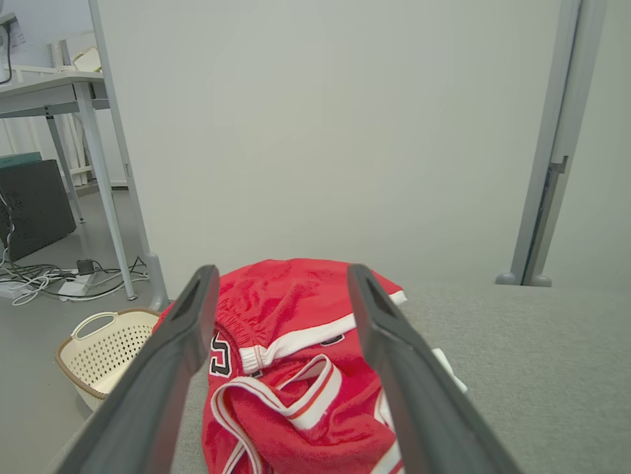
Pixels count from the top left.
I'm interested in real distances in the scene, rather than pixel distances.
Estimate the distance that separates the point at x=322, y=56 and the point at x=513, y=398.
0.662 m.
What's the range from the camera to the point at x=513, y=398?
0.259 m.
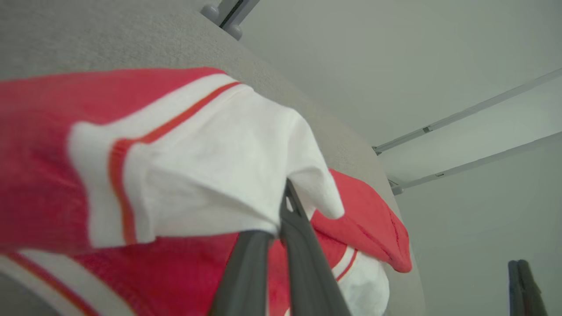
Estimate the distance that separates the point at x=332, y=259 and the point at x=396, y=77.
0.806 m.
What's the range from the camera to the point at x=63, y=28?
0.116 m.
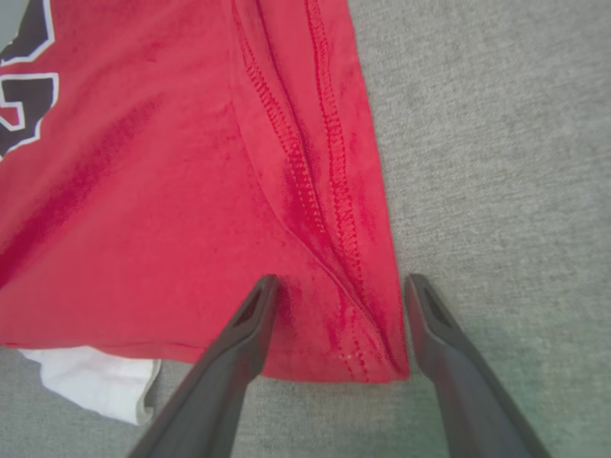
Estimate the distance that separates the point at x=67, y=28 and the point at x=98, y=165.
0.078 m.
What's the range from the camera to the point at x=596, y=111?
0.077 m.
